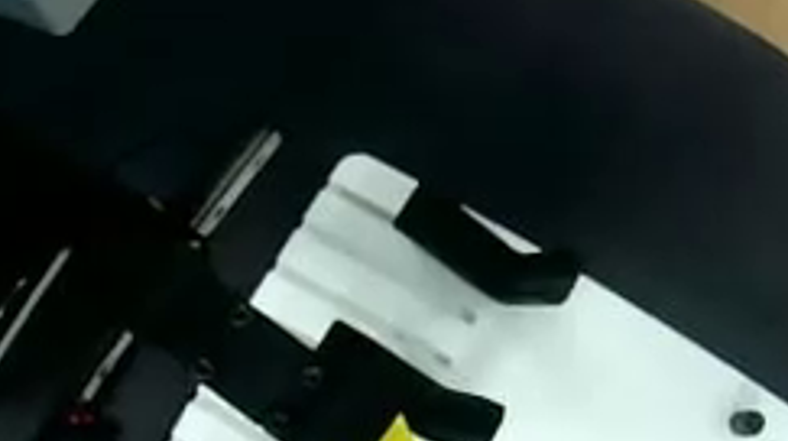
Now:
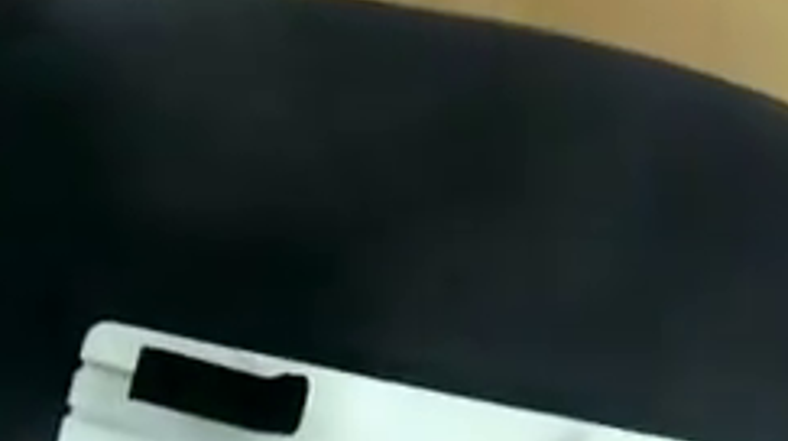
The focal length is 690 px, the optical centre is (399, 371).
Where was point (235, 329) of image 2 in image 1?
[487, 201]
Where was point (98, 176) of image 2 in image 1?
[381, 24]
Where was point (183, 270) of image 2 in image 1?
[450, 135]
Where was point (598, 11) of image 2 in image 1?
hidden
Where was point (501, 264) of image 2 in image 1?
[725, 232]
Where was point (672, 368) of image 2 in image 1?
out of view
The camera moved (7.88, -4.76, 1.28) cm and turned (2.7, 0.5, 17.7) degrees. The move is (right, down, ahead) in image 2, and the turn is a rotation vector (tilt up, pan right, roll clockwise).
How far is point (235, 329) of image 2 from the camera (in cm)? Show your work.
In image 1: (487, 201)
Lens distortion: small
Without the rotation = (487, 201) rotated by (-2.7, -0.5, -17.7) degrees = (430, 217)
Shift in x = 430 - 235 = 195 px
Pixels from centre = 430 - 399 = 31 px
Depth = (focal length * move right - pixels from centre * move ahead) / shift = (690 * 7.88 - 31 * 1.28) / 195 = (5437.2 - 39.68) / 195 = 5397.52 / 195 = 27.7 cm
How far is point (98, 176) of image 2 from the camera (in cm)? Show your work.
In image 1: (381, 24)
Lens distortion: too large to triangulate
Estimated depth: about 28.2 cm
